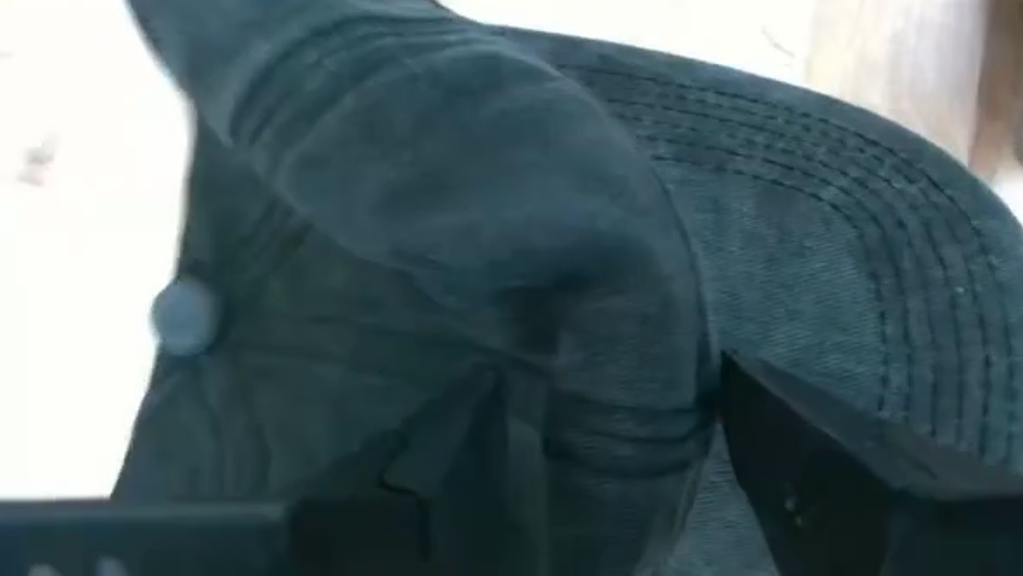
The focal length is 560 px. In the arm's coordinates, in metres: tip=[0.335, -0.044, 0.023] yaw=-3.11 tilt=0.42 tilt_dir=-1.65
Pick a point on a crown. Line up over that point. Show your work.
Crown: pixel (603, 384)
Spot straight below the gripper: (609, 368)
Error right in the image ~ -0.003 m
Error up in the image ~ -0.001 m
Image right, in the arm's axes = (cos(yaw), sin(yaw)) = (cos(-3.11), sin(-3.11)) = (-1.000, -0.032)
Image up, in the arm's axes = (-sin(yaw), cos(yaw)) = (0.032, -1.000)
Move = error right * image right + error up * image up = -0.003 * (-1.000, -0.032) + (-0.001) * (0.032, -1.000) = (0.003, 0.001) m
Goal = tip + move = (0.335, -0.044) + (0.003, 0.001) = (0.338, -0.043) m
Length of the move = sqrt(0.003**2 + 0.001**2) = 0.003 m
Lined up to begin with (within 0.02 m)? 0.003 < 0.02, so yes
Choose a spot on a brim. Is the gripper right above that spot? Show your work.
Brim: pixel (899, 249)
Spot straight below the gripper: (609, 368)
Error right in the image ~ 0.062 m
Error up in the image ~ 0.023 m
Image right, in the arm's axes = (cos(yaw), sin(yaw)) = (cos(-3.11), sin(-3.11)) = (-1.000, -0.032)
Image up, in the arm's axes = (-sin(yaw), cos(yaw)) = (0.032, -1.000)
Move = error right * image right + error up * image up = 0.062 * (-1.000, -0.032) + 0.023 * (0.032, -1.000) = (-0.061, -0.025) m
Goal = tip + move = (0.335, -0.044) + (-0.061, -0.025) = (0.274, -0.069) m
Length of the move = sqrt((-0.061)**2 + (-0.025)**2) = 0.066 m
Lined up (within 0.02 m)? 0.066 >= 0.02, so no
